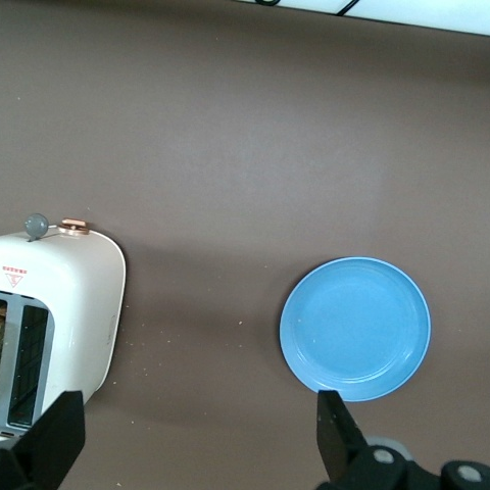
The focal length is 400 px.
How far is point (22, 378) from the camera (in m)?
0.405
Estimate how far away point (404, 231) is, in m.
0.529
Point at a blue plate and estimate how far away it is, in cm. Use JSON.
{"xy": [356, 316], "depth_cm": 53.7}
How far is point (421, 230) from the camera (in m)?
0.529
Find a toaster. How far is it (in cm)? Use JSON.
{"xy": [56, 276], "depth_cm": 37.7}
